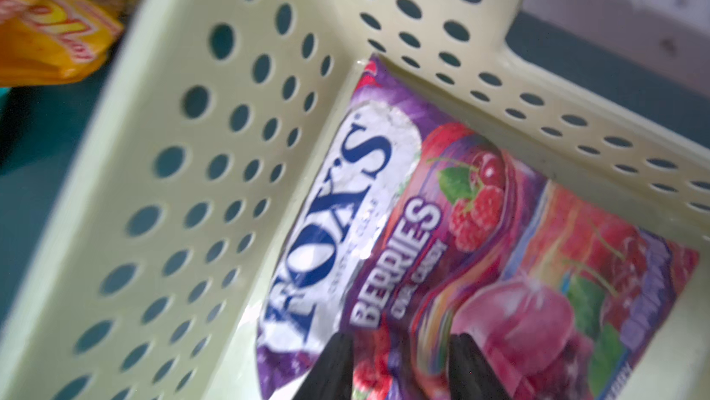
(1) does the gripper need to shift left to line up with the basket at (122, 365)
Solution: yes
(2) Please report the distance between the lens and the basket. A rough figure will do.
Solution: ~86 mm
